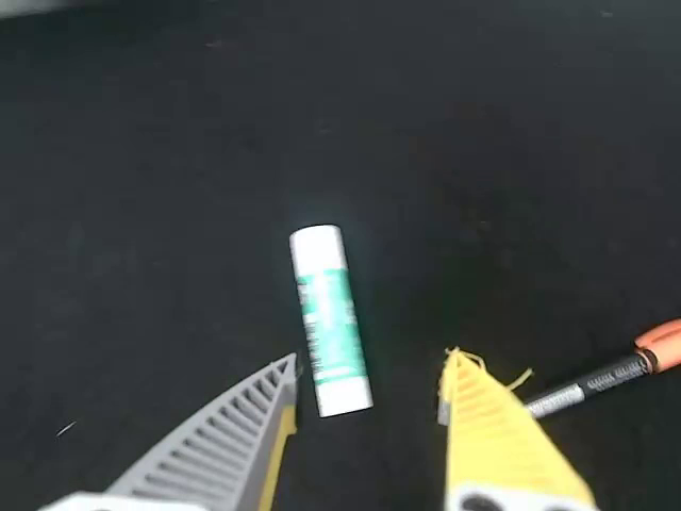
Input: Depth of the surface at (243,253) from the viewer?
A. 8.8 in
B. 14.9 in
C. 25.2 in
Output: A.
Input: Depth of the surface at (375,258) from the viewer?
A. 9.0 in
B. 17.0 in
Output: A.
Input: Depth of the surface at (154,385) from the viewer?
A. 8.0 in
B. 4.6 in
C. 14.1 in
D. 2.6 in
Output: A.
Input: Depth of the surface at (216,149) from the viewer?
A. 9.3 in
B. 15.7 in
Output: A.
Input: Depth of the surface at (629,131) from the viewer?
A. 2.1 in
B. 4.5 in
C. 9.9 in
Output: C.
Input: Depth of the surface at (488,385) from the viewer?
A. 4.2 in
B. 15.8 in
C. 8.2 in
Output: A.
